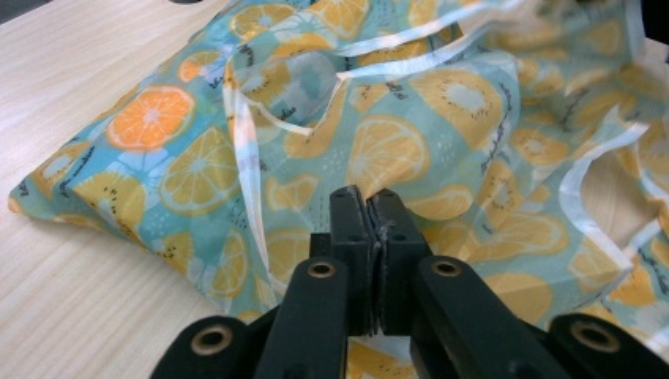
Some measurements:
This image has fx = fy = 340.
Q1. is pixel (21, 228) behind pixel (250, 131) depth-wise
(Y/N)
A1. Y

Q2. How far is pixel (21, 261) from pixel (51, 310)? Give it in cm. Just the number.
A2. 3.9

Q3. I need to know which of pixel (287, 226) and pixel (51, 310) is farther from the camera.
A3. pixel (51, 310)

Q4. Depth to pixel (63, 262), please. Give it in cm. Just the number.
A4. 20.0

